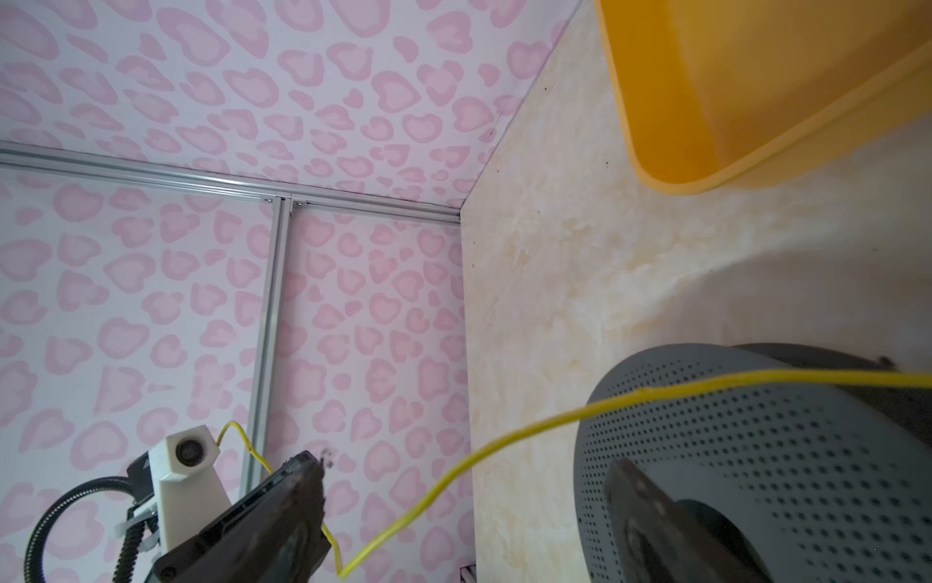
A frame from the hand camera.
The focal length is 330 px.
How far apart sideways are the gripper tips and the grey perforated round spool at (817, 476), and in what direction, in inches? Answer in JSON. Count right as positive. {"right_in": 5.1}
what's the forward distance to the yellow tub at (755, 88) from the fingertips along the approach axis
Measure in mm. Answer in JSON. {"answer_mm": 167}
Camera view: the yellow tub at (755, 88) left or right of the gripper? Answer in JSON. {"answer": "right"}
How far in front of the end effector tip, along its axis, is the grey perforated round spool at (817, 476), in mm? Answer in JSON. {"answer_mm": 15}
